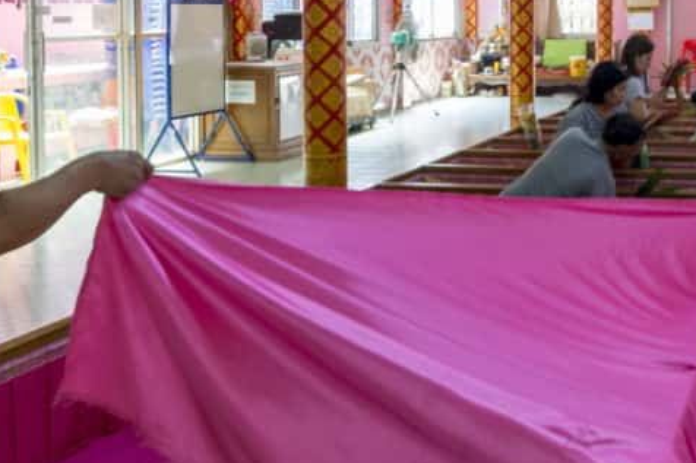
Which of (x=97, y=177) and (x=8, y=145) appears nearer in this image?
(x=97, y=177)

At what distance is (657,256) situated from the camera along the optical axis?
12.7ft

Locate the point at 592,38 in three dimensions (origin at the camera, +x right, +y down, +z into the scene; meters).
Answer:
(4.14, -3.26, 22.35)

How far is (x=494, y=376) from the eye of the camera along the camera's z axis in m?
3.15

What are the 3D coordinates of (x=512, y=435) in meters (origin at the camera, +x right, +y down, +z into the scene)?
(0.30, 0.37, 2.45)

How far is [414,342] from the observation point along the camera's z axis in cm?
308

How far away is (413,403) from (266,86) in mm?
10618

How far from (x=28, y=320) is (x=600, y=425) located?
4056mm

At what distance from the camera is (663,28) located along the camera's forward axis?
863 inches

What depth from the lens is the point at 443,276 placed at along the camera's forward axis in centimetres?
361

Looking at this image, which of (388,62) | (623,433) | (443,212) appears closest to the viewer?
(623,433)

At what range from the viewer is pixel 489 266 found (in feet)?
12.2

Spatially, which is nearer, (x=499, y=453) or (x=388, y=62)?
(x=499, y=453)

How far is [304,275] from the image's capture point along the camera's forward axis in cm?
306

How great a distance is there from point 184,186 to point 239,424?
0.66 m

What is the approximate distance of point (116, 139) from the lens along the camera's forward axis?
12606 millimetres

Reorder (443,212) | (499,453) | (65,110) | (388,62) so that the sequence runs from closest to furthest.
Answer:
(499,453)
(443,212)
(65,110)
(388,62)

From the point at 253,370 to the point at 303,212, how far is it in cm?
83

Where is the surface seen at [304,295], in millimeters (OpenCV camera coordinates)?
(-96, 143, 3021)

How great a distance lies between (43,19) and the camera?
431 inches

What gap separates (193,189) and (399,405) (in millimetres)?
864

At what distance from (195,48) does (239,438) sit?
931 centimetres

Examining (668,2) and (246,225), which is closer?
(246,225)
